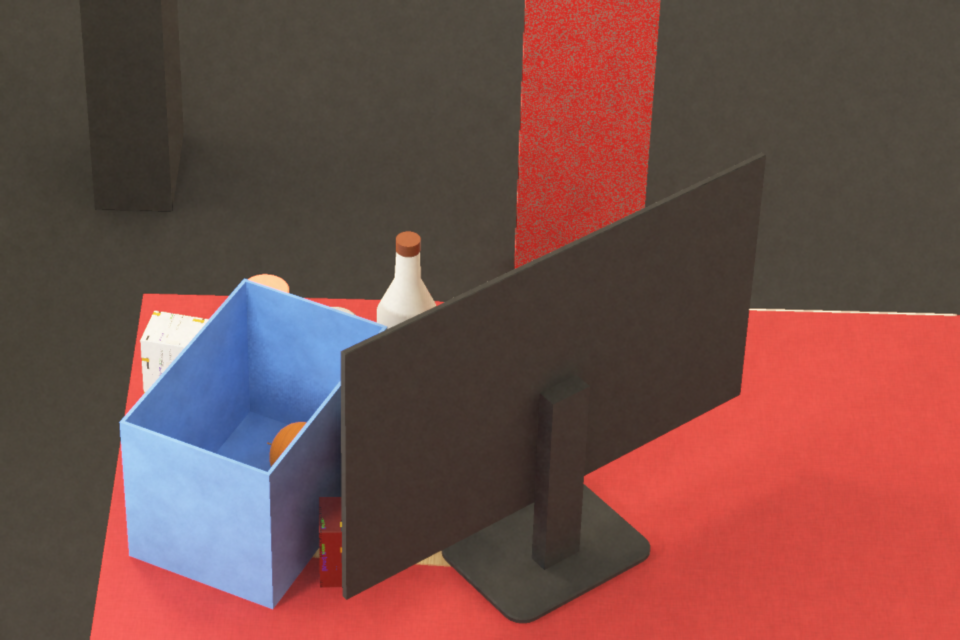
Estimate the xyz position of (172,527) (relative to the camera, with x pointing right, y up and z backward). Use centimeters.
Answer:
(-36.9, -24.9, -359.2)

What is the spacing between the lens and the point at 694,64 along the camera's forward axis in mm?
6002

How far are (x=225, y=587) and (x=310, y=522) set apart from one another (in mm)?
129

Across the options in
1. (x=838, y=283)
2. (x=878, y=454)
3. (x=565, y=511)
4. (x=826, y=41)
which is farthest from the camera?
(x=826, y=41)

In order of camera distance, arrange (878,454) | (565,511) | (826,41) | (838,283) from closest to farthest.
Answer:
(565,511), (878,454), (838,283), (826,41)

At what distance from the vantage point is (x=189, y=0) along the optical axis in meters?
6.131

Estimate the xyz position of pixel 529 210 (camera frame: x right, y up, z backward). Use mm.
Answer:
(88, 196, -5348)

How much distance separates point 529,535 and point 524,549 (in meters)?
0.026

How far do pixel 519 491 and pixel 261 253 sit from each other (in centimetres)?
201.5

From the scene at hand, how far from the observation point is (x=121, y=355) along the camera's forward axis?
528.1cm

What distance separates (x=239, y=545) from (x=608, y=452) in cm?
46.3

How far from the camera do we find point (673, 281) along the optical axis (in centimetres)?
353.9

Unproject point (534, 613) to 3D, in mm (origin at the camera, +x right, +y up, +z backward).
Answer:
(65, -352, -3590)

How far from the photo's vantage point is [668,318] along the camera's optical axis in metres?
3.573

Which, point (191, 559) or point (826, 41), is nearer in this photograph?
point (191, 559)

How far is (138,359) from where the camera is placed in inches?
155.32

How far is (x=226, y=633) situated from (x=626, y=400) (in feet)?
1.819

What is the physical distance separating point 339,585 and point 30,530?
1431 millimetres

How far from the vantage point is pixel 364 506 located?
3.395 metres

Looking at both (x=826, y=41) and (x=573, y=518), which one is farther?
(x=826, y=41)

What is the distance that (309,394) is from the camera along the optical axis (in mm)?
3795

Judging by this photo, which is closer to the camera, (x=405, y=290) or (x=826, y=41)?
(x=405, y=290)

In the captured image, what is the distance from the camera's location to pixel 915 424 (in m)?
3.884
